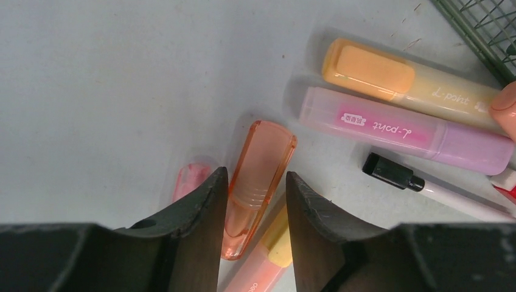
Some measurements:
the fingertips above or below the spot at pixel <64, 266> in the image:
above
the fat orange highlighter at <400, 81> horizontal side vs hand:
right
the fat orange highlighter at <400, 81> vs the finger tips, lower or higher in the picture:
higher
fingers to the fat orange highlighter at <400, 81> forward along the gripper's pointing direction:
31 millimeters
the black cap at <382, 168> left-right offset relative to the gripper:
71 millimeters right
